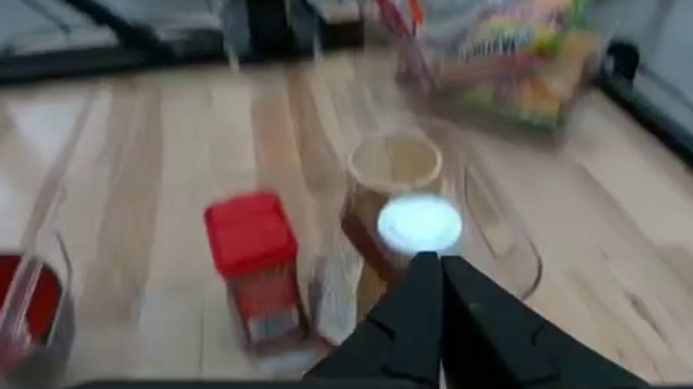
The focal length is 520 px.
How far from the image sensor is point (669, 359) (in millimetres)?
323

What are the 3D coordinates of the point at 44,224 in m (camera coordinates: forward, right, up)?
(0.467, -0.256, -0.025)

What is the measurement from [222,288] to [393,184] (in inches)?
6.69

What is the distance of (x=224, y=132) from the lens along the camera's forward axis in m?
0.567

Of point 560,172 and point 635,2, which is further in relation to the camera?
point 635,2

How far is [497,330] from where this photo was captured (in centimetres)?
7.0

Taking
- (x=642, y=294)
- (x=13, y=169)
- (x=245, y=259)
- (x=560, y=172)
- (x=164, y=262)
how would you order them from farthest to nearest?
(x=13, y=169), (x=560, y=172), (x=164, y=262), (x=642, y=294), (x=245, y=259)

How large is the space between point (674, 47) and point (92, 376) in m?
3.175

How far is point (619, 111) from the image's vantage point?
562mm

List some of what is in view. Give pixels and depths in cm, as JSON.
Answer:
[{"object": "packet", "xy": [251, 266], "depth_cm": 29.9}]

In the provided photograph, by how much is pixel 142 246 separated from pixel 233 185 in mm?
98

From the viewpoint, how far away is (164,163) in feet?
1.736

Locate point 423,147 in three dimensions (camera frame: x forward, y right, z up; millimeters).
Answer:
(325, 49, 30)

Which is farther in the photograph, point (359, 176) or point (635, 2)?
point (635, 2)

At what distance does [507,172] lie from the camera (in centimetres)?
48.7

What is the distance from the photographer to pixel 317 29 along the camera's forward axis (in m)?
0.712

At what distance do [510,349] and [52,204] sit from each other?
506 mm

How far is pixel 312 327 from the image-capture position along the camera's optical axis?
0.352 meters
